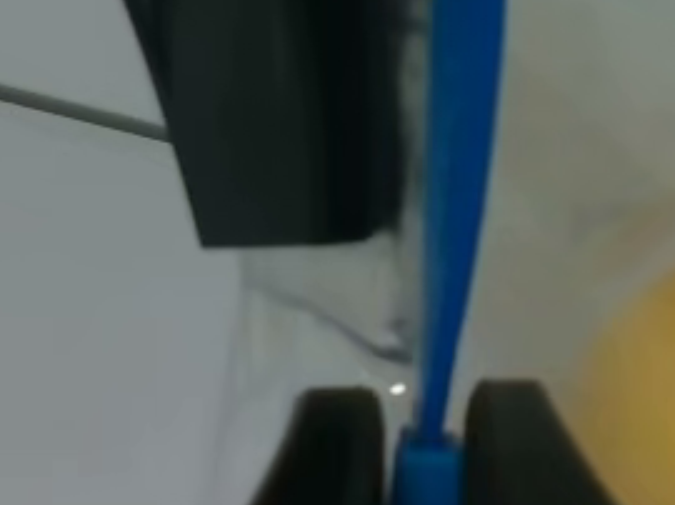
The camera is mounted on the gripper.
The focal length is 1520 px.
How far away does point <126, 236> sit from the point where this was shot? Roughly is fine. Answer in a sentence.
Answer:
From the viewpoint of this photo, point <126, 236> is 53 cm away.
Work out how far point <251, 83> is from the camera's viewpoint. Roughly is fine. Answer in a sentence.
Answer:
The camera sees point <251, 83> at a depth of 17 cm.
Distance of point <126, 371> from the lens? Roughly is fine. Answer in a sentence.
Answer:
Point <126, 371> lies at roughly 54 cm from the camera.
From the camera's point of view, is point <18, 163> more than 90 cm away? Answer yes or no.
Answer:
no
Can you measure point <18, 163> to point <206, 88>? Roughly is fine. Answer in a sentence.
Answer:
Going straight from point <18, 163> to point <206, 88> covers 36 cm.
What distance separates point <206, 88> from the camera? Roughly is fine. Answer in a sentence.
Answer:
The camera sees point <206, 88> at a depth of 18 cm.
